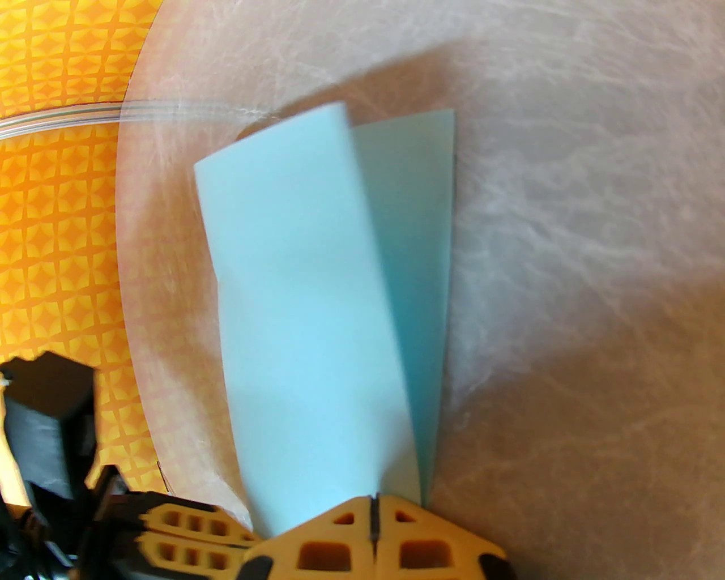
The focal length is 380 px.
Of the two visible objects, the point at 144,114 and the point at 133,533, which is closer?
the point at 133,533

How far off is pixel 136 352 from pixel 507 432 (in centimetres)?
53.0

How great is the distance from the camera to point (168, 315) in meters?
0.24

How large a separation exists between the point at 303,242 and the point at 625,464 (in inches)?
3.41

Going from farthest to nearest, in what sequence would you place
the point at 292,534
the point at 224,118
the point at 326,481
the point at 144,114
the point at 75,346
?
the point at 75,346 → the point at 144,114 → the point at 224,118 → the point at 326,481 → the point at 292,534

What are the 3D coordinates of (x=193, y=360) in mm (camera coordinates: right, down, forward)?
(-101, 29, 205)

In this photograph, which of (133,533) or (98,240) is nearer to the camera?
(133,533)

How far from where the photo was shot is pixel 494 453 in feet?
0.21

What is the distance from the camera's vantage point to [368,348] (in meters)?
0.08

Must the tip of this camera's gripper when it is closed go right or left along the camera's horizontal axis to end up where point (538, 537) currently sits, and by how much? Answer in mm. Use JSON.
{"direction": "right", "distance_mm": 31}

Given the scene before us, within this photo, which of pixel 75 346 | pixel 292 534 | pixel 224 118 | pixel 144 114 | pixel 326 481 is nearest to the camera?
pixel 292 534

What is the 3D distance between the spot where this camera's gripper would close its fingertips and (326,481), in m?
0.02

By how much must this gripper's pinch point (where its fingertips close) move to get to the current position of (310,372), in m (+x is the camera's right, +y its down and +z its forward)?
(-0.018, -0.032, 0.013)

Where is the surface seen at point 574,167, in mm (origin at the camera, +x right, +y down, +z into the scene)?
(30, -20, 45)

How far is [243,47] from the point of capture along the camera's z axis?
0.11 m

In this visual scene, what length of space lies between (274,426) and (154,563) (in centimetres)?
8.6

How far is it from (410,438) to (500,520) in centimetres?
2.7

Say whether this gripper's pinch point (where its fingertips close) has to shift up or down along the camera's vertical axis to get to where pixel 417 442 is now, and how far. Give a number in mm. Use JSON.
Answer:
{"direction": "up", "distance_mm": 21}

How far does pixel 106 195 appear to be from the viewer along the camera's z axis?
564 mm

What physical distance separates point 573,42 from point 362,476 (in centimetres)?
10.6

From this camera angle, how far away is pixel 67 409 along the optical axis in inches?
3.70

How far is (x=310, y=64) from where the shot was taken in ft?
0.28

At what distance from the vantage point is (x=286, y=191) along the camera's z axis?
0.10 m

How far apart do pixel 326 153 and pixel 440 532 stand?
0.09 m

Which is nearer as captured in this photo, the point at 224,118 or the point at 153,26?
the point at 224,118

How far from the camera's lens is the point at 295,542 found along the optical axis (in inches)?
2.54

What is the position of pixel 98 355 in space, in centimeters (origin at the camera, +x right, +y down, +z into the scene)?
(-50.5, 8.4, 57.2)
